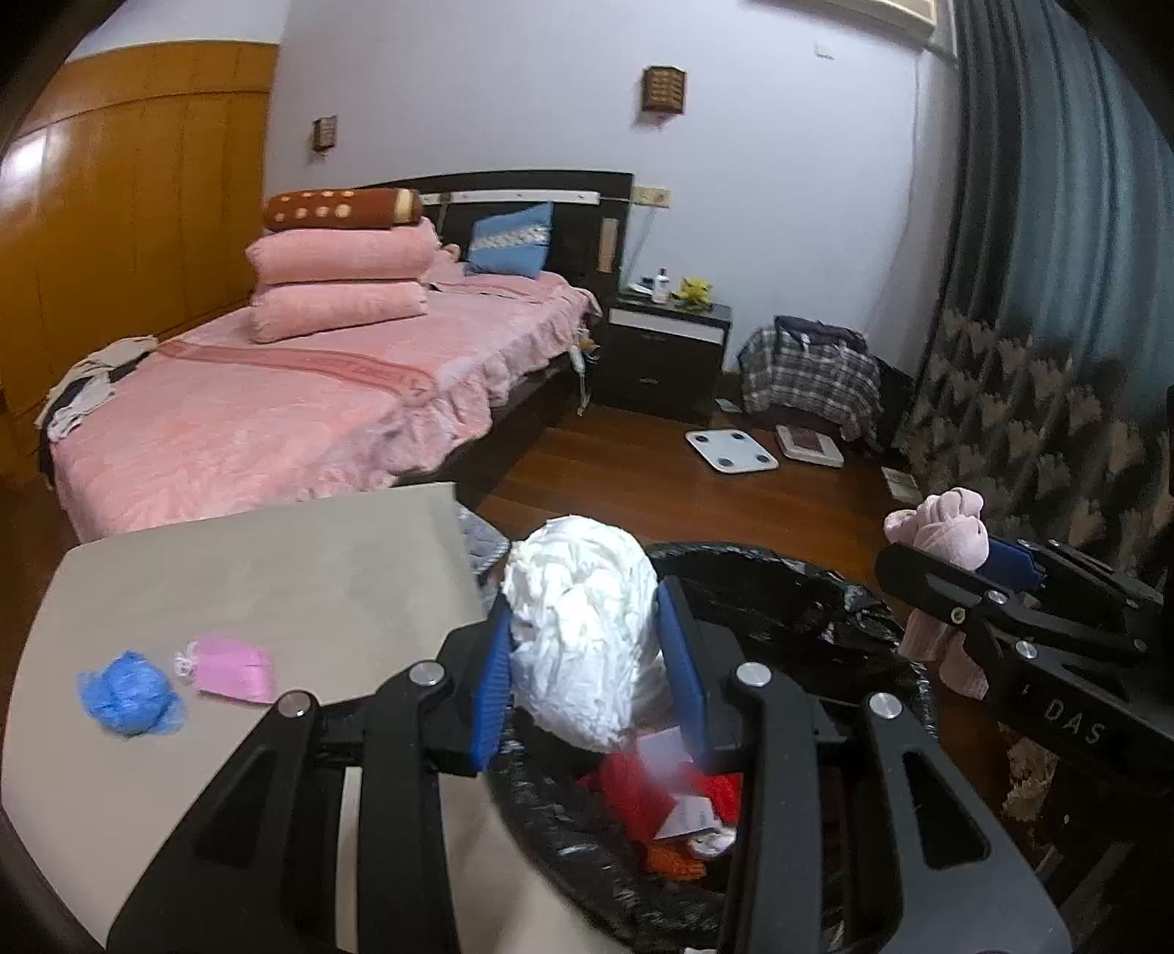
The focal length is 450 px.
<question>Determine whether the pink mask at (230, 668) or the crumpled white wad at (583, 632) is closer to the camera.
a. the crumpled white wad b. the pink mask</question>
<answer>a.</answer>
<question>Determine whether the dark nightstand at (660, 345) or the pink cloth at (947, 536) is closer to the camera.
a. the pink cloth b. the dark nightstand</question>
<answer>a.</answer>
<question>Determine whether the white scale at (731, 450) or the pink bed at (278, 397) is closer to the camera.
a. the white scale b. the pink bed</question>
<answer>b.</answer>
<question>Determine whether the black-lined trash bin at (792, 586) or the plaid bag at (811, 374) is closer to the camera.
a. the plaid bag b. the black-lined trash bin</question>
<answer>b.</answer>
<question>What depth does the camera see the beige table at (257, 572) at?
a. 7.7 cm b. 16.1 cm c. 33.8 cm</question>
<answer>c.</answer>
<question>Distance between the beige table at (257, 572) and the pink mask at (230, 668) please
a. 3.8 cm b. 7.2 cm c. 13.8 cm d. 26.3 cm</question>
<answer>c.</answer>
